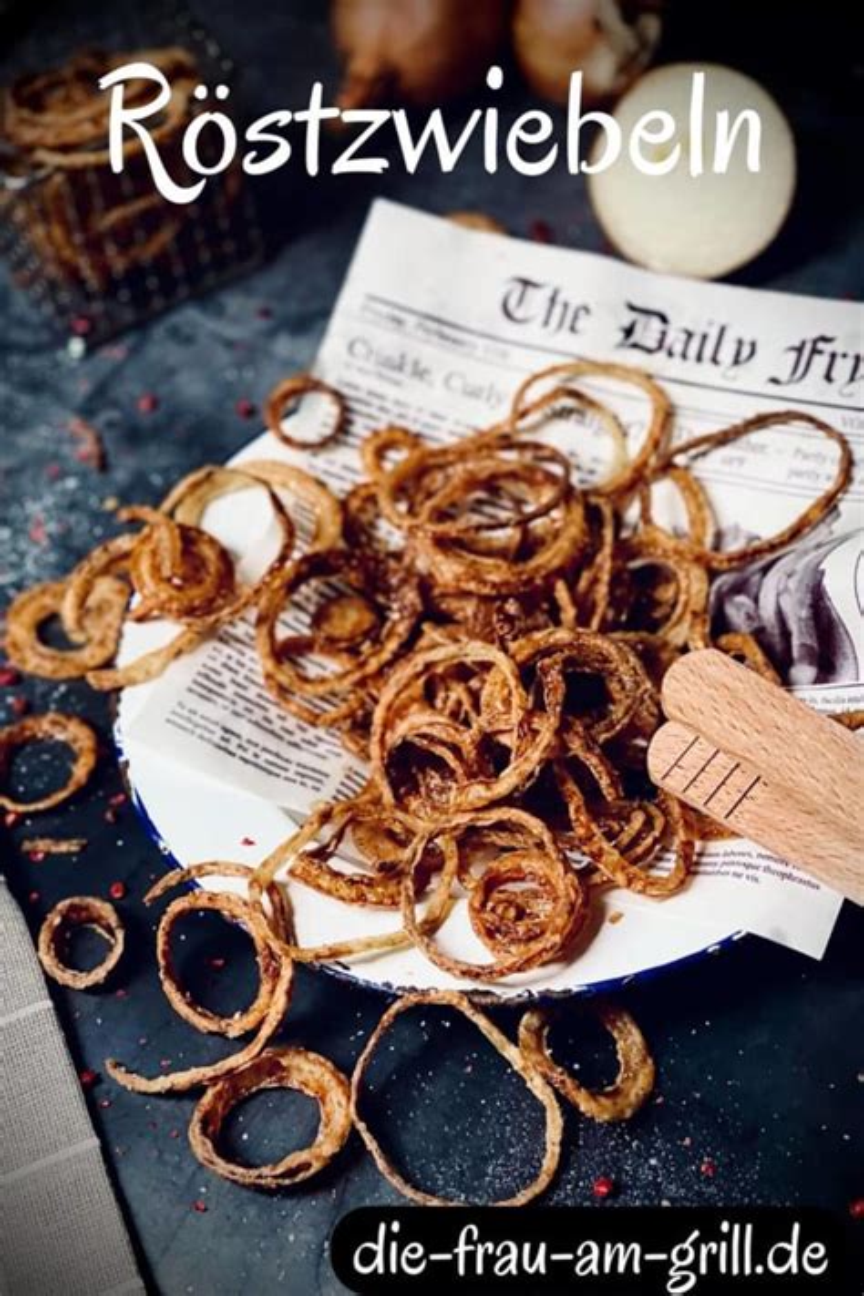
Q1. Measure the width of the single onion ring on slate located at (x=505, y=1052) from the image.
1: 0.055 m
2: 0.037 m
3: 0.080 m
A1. 1

